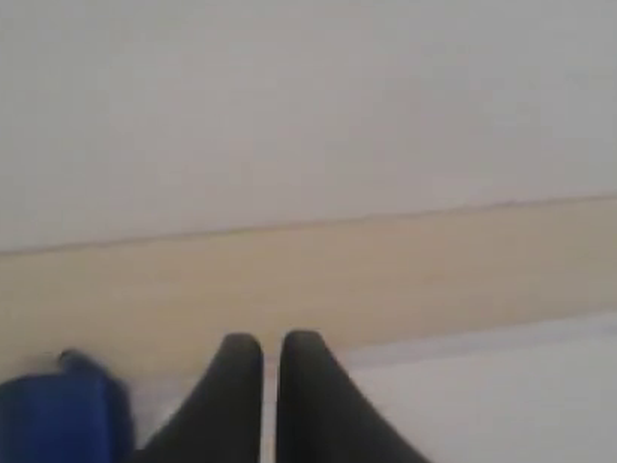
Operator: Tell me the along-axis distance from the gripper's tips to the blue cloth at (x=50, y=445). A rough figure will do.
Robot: 239 millimeters
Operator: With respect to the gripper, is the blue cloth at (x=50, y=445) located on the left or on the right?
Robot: Left
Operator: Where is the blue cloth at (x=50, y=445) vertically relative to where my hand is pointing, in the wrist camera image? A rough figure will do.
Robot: Down by 185 millimeters
